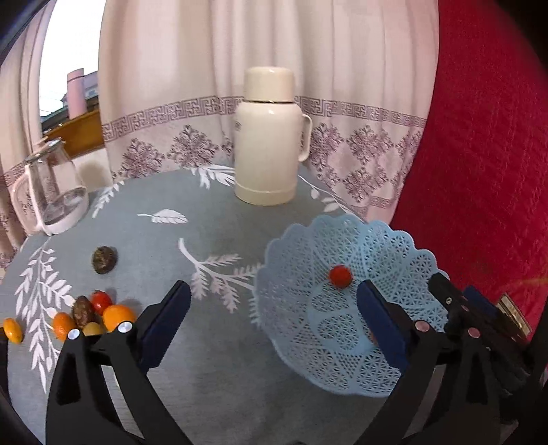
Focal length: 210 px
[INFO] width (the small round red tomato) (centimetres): 2.8
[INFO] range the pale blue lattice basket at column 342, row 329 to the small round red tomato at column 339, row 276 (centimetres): 6.4
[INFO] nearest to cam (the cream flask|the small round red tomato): small round red tomato
